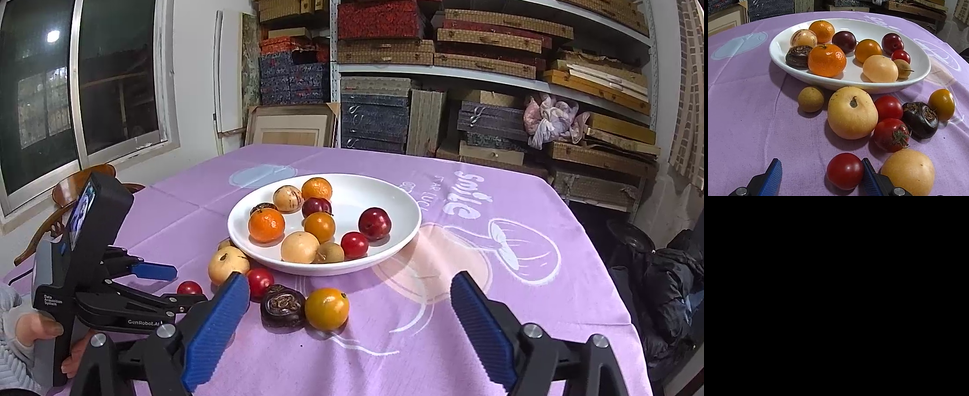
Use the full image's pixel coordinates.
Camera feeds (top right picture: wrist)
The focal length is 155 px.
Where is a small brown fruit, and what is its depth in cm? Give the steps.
Pixel: (811, 102)
Edge pixels: (797, 99), (824, 99)
Size in pixels = 824 - 797 = 27 px
Physical size ≈ 2.7 cm
Depth = focal length × physical size / size in pixels = 155 × 2.7 / 27 = 15.5 cm
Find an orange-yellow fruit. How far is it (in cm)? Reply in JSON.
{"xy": [941, 105], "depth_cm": 13.5}
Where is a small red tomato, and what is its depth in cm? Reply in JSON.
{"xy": [845, 171], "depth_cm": 10.2}
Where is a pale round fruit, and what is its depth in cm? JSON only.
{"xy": [909, 173], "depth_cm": 8.9}
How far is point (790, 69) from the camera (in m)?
0.157
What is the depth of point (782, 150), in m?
0.137
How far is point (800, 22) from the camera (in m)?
0.409
